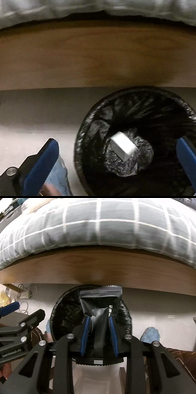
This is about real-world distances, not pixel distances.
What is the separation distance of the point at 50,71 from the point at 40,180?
0.196 m

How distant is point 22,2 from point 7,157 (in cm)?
59.5

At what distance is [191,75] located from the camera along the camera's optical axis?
0.250 metres

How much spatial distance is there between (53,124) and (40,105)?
9.5 cm

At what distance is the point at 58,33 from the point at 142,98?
225mm

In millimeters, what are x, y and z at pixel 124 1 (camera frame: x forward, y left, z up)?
(100, -18, 76)

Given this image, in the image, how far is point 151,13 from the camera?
111 mm

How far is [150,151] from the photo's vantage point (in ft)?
1.546

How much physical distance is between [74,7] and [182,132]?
339mm

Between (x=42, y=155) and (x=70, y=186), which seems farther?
(x=70, y=186)

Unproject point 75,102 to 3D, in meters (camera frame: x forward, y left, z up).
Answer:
(0.565, 0.086, -0.018)

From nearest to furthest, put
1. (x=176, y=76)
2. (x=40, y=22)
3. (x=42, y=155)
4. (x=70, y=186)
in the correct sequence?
(x=42, y=155)
(x=40, y=22)
(x=176, y=76)
(x=70, y=186)

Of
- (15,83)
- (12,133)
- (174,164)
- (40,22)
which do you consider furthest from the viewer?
(12,133)

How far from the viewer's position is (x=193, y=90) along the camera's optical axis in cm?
55.3

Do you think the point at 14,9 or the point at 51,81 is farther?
the point at 51,81

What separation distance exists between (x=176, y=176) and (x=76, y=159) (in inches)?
9.81

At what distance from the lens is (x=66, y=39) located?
0.174 metres

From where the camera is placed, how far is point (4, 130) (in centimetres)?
53.4

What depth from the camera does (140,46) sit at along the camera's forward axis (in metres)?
0.185

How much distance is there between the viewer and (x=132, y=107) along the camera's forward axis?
14.00 inches

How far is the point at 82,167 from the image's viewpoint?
0.846 feet

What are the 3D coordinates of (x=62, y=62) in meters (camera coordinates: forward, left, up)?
(0.220, 0.054, 0.054)

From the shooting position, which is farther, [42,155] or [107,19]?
[107,19]
